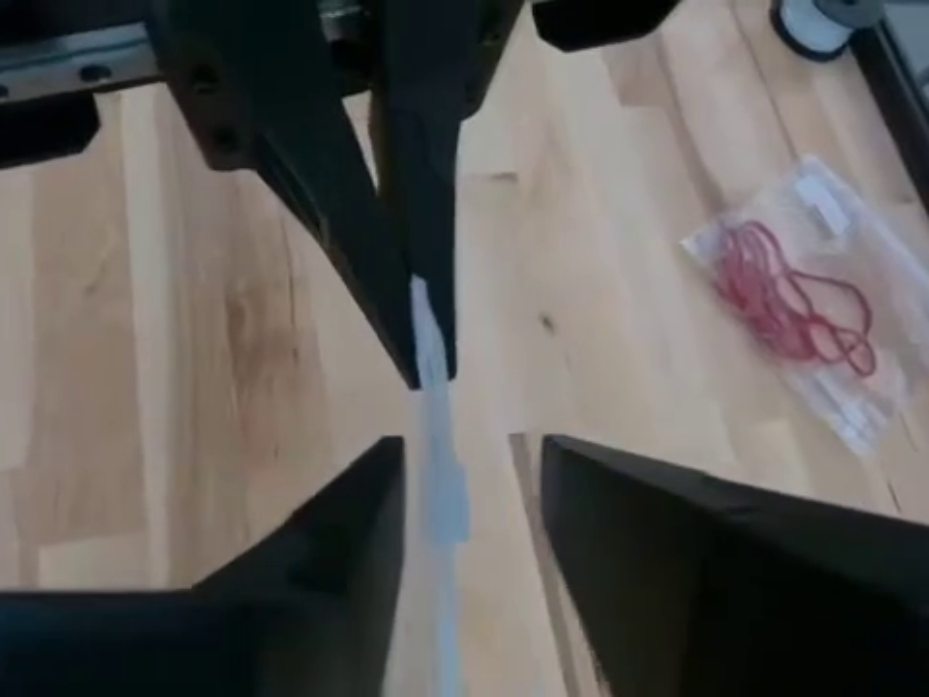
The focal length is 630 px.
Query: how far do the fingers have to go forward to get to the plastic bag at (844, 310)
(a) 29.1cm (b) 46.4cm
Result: a
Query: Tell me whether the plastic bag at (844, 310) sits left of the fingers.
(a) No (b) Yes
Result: a
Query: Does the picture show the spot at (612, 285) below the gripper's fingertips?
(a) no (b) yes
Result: a
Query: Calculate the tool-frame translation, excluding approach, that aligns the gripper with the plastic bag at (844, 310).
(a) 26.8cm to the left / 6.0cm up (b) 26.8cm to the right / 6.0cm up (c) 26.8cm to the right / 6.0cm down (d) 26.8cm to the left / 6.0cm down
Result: c
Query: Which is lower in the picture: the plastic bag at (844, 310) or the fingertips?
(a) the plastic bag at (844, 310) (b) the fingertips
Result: b
